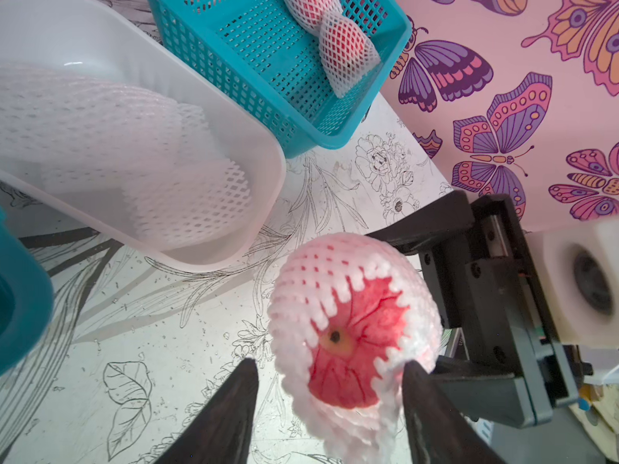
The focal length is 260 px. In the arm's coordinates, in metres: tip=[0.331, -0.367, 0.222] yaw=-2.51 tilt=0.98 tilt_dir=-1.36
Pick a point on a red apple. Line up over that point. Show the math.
Red apple: pixel (354, 340)
Where the gripper would land: (332, 374)
Gap right in the picture ≈ 0.005 m
Gap up in the picture ≈ 0.011 m
Picture right, in the arm's axes = (cos(yaw), sin(yaw)) = (cos(-2.51), sin(-2.51)) = (-0.807, -0.590)
Picture up, in the arm's axes = (-sin(yaw), cos(yaw)) = (0.590, -0.807)
Move = gap right * picture right + gap up * picture up = 0.005 * (-0.807, -0.590) + 0.011 * (0.590, -0.807) = (0.002, -0.012) m
Target = tip + move = (0.331, -0.367) + (0.002, -0.012) = (0.333, -0.379) m
Distance to move = sqrt(0.002^2 + (-0.012)^2) = 0.012 m
Lined up to begin with (within 0.02 m)? 0.012 < 0.02, so yes
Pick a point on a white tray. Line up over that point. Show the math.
White tray: pixel (254, 161)
Where the gripper would land: (332, 374)
Gap right in the picture ≈ -0.004 m
Gap up in the picture ≈ 0.188 m
Picture right, in the arm's axes = (cos(yaw), sin(yaw)) = (cos(-2.51), sin(-2.51)) = (-0.807, -0.590)
Picture up, in the arm's axes = (-sin(yaw), cos(yaw)) = (0.590, -0.807)
Move = gap right * picture right + gap up * picture up = -0.004 * (-0.807, -0.590) + 0.188 * (0.590, -0.807) = (0.114, -0.149) m
Target = tip + move = (0.331, -0.367) + (0.114, -0.149) = (0.445, -0.516) m
Distance to move = sqrt(0.114^2 + (-0.149)^2) = 0.188 m
Lined up to begin with (within 0.02 m)? 0.188 >= 0.02, so no
